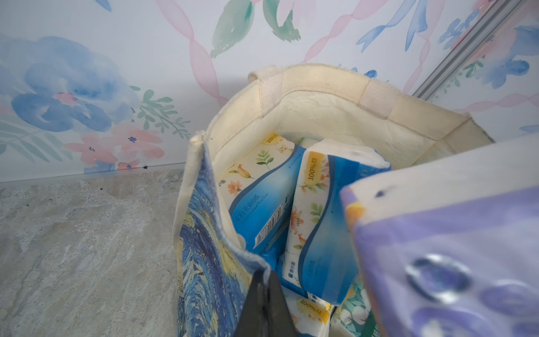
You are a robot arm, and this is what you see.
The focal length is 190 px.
(1) Going 3.7 centimeters along the direction the fingers point: short of the white barcode @ (x=270, y=223) still?
Solution: Yes.
(2) What lateral offset separates the white barcode @ (x=270, y=223) from the gripper's fingertips?
Solution: Roughly 0.4 centimeters to the right.
